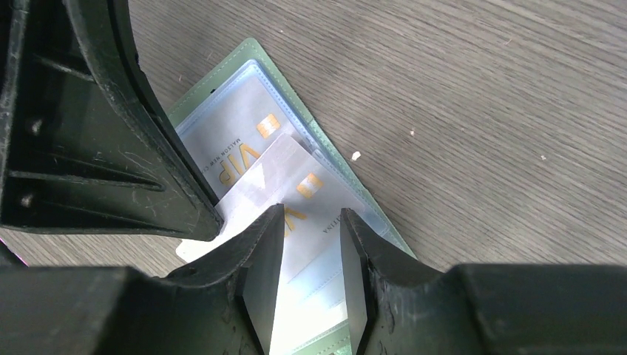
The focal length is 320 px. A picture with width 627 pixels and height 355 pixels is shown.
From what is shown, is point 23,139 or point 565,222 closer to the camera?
point 23,139

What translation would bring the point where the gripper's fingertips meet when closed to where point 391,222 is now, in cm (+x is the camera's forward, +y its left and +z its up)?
(0.7, -4.0, -0.5)

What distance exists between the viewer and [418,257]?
6.04 inches

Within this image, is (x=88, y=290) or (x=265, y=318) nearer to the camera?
(x=88, y=290)

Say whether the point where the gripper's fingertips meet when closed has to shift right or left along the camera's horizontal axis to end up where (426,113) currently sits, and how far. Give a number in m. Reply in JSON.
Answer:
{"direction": "right", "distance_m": 0.056}

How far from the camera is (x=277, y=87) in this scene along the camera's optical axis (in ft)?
0.56

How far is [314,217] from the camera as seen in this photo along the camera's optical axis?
0.16 meters

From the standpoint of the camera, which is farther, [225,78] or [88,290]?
[225,78]

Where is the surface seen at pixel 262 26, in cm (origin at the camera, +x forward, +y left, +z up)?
(17.3, 2.9, 8.3)

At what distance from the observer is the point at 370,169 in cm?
15.9

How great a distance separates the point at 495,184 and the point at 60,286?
0.15m

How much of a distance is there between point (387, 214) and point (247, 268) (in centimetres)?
9.5

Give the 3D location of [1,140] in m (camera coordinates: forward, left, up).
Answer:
(0.098, 0.097, 0.012)

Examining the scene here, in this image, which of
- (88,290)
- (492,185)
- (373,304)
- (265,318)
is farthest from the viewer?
(492,185)

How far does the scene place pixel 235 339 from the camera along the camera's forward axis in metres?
0.07

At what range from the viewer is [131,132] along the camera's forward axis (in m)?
0.12

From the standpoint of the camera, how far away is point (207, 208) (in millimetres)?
147

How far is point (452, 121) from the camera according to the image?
14.8 cm

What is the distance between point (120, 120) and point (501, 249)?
0.17 m

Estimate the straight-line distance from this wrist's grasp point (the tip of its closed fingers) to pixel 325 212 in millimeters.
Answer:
11

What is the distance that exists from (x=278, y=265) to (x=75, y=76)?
0.10 meters

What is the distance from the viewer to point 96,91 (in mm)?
111

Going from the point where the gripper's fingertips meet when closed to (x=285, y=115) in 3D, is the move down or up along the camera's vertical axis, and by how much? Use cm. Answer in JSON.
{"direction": "up", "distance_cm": 5.0}

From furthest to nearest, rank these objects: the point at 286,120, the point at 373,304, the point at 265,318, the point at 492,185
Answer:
the point at 286,120, the point at 492,185, the point at 265,318, the point at 373,304

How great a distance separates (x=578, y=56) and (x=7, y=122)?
211 mm

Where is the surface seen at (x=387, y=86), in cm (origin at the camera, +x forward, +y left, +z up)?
(15.6, -3.5, 4.5)

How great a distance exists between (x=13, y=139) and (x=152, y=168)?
0.139 ft
